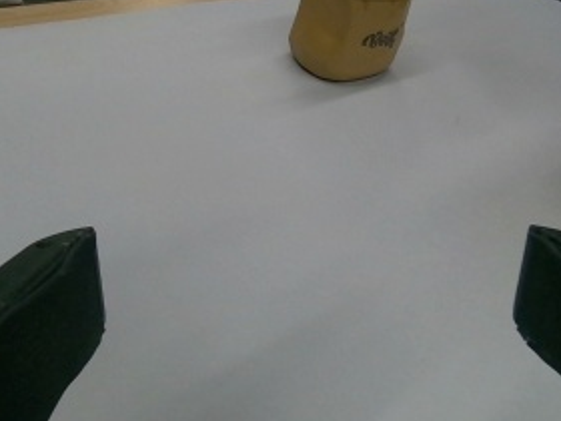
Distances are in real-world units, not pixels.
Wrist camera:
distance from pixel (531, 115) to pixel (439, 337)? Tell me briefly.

The distance from pixel (531, 115) to pixel (439, 337) is 9.0in.

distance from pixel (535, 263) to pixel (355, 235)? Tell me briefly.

The distance from pixel (535, 263) to pixel (355, 235) is 5.2in.

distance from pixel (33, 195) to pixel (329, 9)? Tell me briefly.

The distance from pixel (33, 195) to pixel (329, 9) is 8.7in.

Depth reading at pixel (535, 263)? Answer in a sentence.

As far as I can tell, pixel (535, 263) is 3.4in from the camera.

